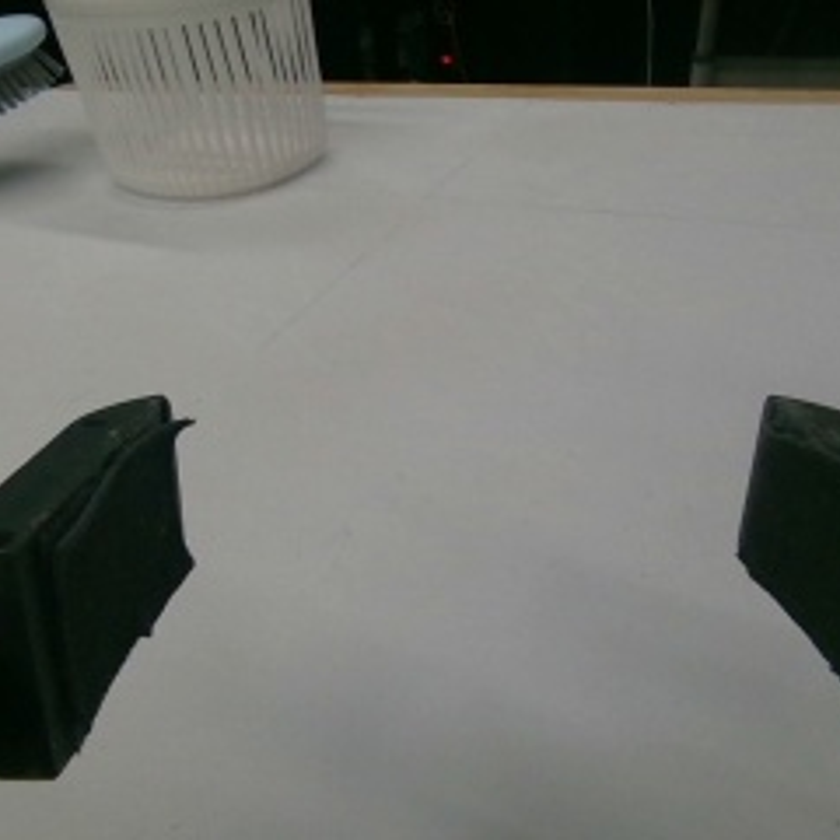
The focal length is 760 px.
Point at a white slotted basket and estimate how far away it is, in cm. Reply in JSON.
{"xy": [194, 68], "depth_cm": 33.7}
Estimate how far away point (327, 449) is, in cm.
21.6
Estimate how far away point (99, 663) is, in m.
0.075
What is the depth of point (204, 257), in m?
0.327
